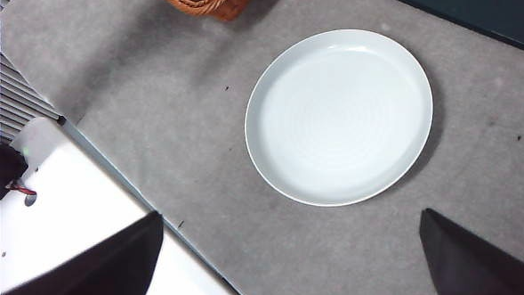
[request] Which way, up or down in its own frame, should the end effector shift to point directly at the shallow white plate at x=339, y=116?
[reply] Shift down.
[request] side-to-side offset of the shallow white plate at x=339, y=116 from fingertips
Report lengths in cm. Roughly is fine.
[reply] Should be 5 cm to the right.
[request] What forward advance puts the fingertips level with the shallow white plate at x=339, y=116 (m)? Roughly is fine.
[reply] Approx. 0.27 m.
